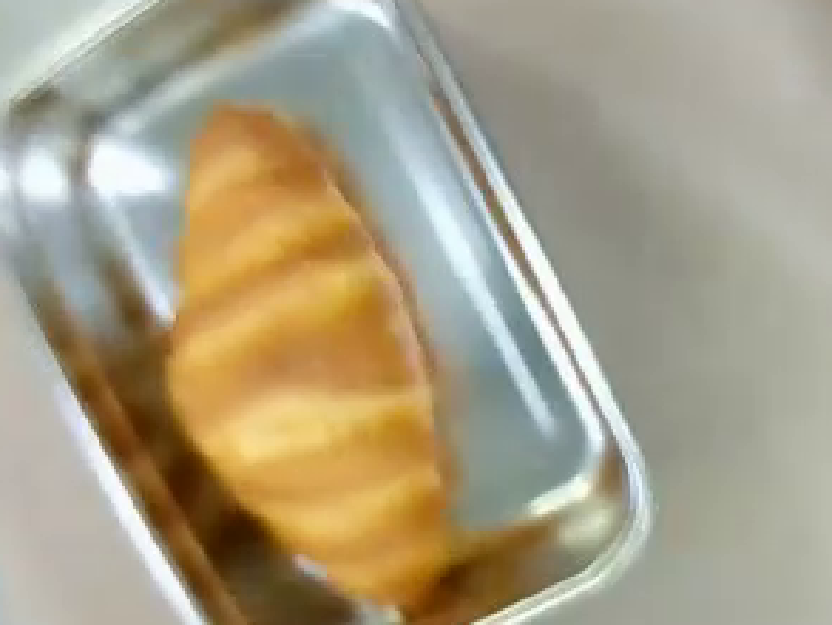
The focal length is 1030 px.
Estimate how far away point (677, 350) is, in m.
0.294
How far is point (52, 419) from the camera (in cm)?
31.0
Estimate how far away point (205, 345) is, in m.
0.253
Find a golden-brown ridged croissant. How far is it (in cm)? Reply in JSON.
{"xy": [299, 359], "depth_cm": 25.1}
